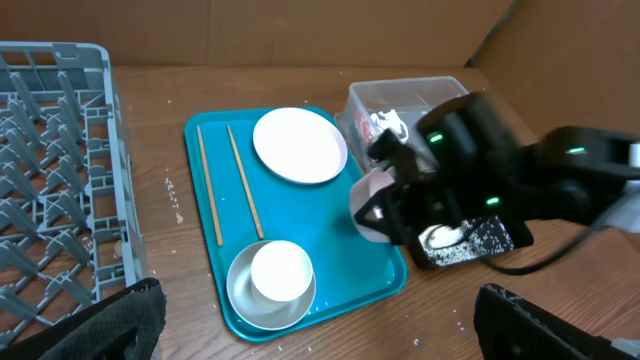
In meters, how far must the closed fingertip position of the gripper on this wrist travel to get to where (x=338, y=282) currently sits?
0.437

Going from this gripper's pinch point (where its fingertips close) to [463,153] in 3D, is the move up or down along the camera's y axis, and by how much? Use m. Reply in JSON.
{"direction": "up", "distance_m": 0.059}

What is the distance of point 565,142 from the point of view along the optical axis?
0.906 ft

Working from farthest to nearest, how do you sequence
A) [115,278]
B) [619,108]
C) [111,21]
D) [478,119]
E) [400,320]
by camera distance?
[619,108], [111,21], [400,320], [115,278], [478,119]

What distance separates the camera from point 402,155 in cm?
37.8

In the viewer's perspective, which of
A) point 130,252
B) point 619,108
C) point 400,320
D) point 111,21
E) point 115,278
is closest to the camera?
point 130,252

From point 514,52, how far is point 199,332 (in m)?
1.072

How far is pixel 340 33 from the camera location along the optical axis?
29.93 inches

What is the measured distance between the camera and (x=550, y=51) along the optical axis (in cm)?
86.8

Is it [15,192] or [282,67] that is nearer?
[15,192]

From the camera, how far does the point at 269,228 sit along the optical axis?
528 mm

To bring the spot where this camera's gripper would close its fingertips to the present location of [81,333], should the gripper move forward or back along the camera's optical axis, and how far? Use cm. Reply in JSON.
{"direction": "back", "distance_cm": 3.1}

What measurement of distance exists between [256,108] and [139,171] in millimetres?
260

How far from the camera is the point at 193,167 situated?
53.8 cm

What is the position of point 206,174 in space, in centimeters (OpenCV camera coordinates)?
(-19.2, -1.0, 54.5)

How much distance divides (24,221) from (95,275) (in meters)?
0.101

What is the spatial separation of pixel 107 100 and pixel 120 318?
480 millimetres

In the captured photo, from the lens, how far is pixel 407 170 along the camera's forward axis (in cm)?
37.0

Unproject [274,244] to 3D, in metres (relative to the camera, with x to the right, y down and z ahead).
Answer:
(-0.060, 0.082, 0.419)

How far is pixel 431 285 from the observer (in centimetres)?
56.0

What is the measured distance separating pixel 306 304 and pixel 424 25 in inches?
29.51

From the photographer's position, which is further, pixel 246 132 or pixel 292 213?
pixel 246 132

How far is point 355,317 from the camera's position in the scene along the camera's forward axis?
49.0 cm

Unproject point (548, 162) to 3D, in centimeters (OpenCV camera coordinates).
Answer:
(18.9, -1.5, 26.8)

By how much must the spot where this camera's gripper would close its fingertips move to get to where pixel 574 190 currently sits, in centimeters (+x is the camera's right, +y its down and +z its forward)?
(20.3, -2.6, 16.1)

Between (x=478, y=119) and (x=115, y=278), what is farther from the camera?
(x=115, y=278)

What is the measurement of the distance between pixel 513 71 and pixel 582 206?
2.859 ft
